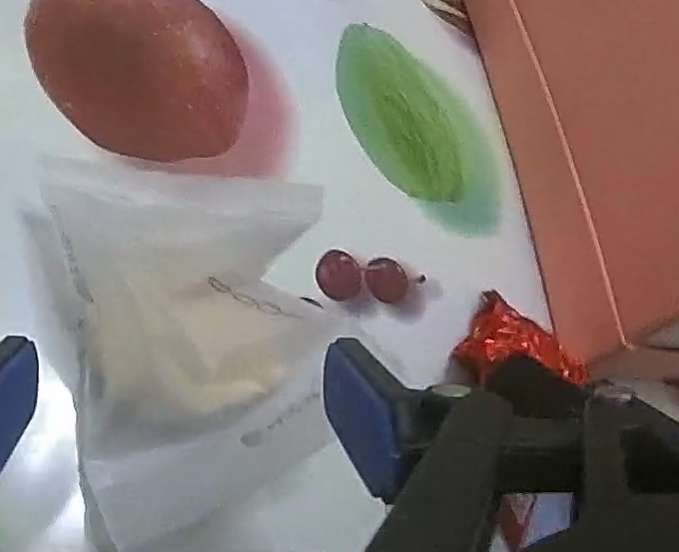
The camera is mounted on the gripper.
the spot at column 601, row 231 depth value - 30.7 cm
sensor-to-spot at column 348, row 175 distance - 28.2 cm
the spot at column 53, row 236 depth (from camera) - 20.0 cm
